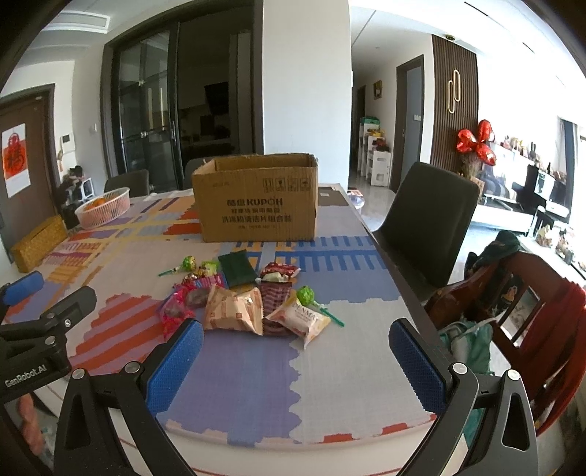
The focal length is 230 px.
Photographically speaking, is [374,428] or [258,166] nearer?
[374,428]

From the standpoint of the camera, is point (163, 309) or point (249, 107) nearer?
point (163, 309)

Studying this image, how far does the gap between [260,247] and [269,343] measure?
223 millimetres

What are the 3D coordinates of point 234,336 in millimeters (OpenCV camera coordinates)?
(-75, 102, 254)

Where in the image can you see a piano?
(542,194)

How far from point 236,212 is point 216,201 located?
43 millimetres

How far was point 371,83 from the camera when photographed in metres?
3.47

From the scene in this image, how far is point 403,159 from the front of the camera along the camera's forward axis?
10.408ft

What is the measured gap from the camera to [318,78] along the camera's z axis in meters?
1.17

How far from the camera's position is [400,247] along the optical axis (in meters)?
0.82

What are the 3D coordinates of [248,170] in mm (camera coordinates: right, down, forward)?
(-81, -140, 363)

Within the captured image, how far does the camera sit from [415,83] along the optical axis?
226.7 centimetres

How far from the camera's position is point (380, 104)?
10.804 feet

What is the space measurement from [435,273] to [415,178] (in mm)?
375

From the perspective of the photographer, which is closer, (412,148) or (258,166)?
(258,166)

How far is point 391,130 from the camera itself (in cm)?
304.6

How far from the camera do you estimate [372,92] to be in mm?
3542

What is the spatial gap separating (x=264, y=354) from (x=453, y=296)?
0.38m
